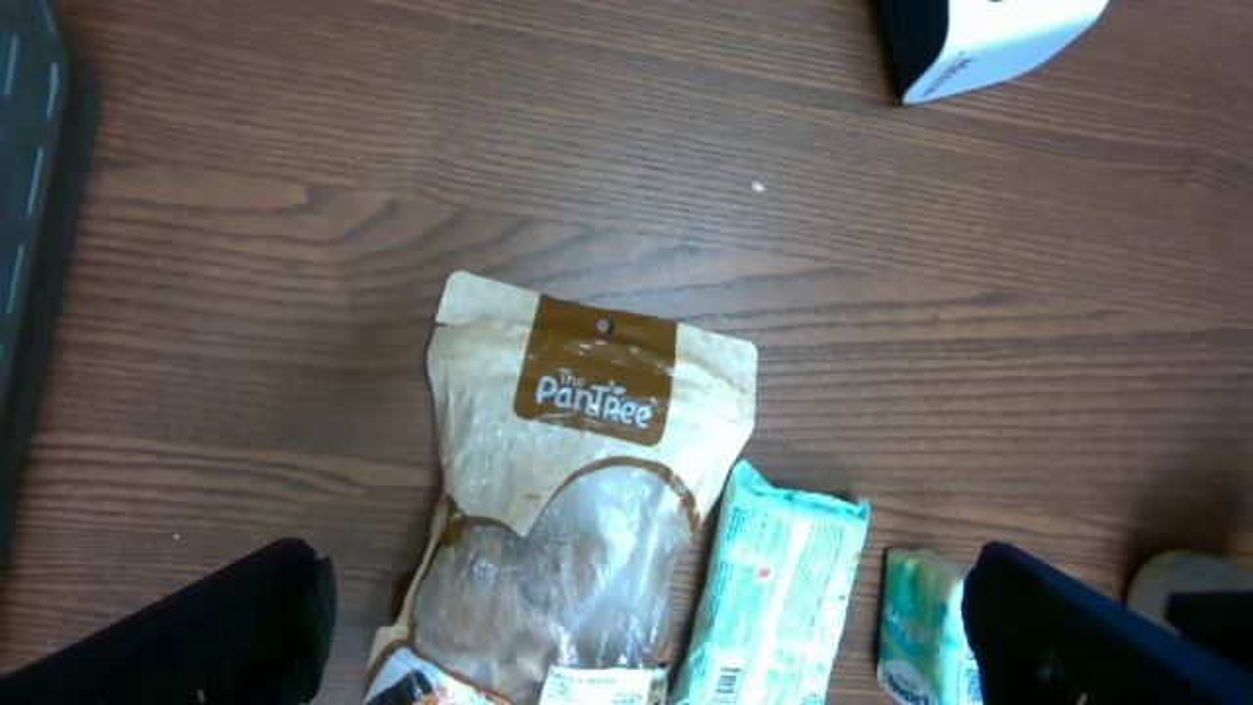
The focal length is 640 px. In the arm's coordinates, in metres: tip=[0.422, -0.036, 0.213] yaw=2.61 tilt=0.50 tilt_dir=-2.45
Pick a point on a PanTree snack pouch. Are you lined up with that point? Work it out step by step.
PanTree snack pouch: pixel (598, 400)
Going straight down, the gripper lands at: (547, 435)
Error right in the image ≈ 0.023 m
Error up in the image ≈ 0.015 m
Image right, in the arm's axes = (cos(yaw), sin(yaw)) = (cos(2.61), sin(2.61)) = (-0.862, 0.507)
Image up, in the arm's axes = (-sin(yaw), cos(yaw)) = (-0.507, -0.862)
Move = error right × image right + error up × image up = 0.023 × (-0.862, 0.507) + 0.015 × (-0.507, -0.862) = (-0.027, -0.001) m
Goal = tip + move = (0.422, -0.036) + (-0.027, -0.001) = (0.395, -0.037) m
Length of the move = √((-0.027)² + (-0.001)²) = 0.027 m
Lined up (within 0.02 m)? 0.027 ≥ 0.02, so no
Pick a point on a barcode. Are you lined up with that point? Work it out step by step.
Barcode: pixel (729, 674)
Going straight down, the gripper lands at: (547, 435)
Error right in the image ≈ 0.089 m
Error up in the image ≈ -0.117 m
Image right, in the arm's axes = (cos(yaw), sin(yaw)) = (cos(2.61), sin(2.61)) = (-0.862, 0.507)
Image up, in the arm's axes = (-sin(yaw), cos(yaw)) = (-0.507, -0.862)
Move = error right × image right + error up × image up = 0.089 × (-0.862, 0.507) + (-0.117) × (-0.507, -0.862) = (-0.017, 0.146) m
Goal = tip + move = (0.422, -0.036) + (-0.017, 0.146) = (0.405, 0.110) m
Length of the move = √((-0.017)² + 0.146²) = 0.147 m
Lined up (within 0.02 m)? 0.147 ≥ 0.02, so no
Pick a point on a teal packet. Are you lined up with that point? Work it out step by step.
Teal packet: pixel (789, 541)
Going straight down, the gripper lands at: (547, 435)
Error right in the image ≈ 0.116 m
Error up in the image ≈ -0.053 m
Image right, in the arm's axes = (cos(yaw), sin(yaw)) = (cos(2.61), sin(2.61)) = (-0.862, 0.507)
Image up, in the arm's axes = (-sin(yaw), cos(yaw)) = (-0.507, -0.862)
Move = error right × image right + error up × image up = 0.116 × (-0.862, 0.507) + (-0.053) × (-0.507, -0.862) = (-0.073, 0.104) m
Goal = tip + move = (0.422, -0.036) + (-0.073, 0.104) = (0.349, 0.068) m
Length of the move = √((-0.073)² + 0.104²) = 0.127 m
Lined up (within 0.02 m)? 0.127 ≥ 0.02, so no
